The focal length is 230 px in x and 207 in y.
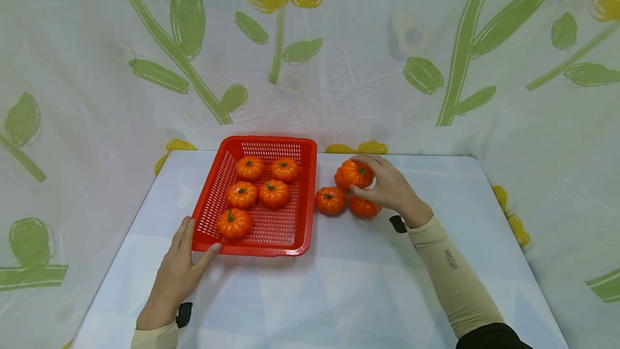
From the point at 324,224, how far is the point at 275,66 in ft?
1.44

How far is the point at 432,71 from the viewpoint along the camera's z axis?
51.6 centimetres

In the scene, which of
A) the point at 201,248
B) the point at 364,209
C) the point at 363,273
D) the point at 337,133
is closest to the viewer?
the point at 201,248

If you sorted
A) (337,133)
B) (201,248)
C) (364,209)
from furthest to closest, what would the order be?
(337,133) → (364,209) → (201,248)

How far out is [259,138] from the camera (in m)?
0.64

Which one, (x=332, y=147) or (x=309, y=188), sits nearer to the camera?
(x=309, y=188)

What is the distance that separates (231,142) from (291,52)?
0.998ft

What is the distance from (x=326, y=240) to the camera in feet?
1.87

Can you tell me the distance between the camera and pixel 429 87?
549mm

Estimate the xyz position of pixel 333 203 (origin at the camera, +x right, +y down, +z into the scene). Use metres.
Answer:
(0.055, 0.083, 0.579)

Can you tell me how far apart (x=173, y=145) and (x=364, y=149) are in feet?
1.99

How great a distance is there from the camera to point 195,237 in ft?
1.56

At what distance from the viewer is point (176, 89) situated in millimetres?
561

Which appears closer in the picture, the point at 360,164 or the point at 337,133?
the point at 360,164

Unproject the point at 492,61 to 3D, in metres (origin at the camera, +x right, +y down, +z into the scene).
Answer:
(0.389, -0.270, 0.490)

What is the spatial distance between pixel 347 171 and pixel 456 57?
35.5 centimetres

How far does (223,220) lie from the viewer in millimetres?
544

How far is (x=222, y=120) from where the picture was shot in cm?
64.1

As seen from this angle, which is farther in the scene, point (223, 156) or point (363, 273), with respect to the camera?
point (223, 156)

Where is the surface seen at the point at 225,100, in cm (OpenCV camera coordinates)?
(-22.2, -20.9, 58.6)

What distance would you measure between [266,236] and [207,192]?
0.19 m

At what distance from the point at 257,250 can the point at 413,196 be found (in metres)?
0.33

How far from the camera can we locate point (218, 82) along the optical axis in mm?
547
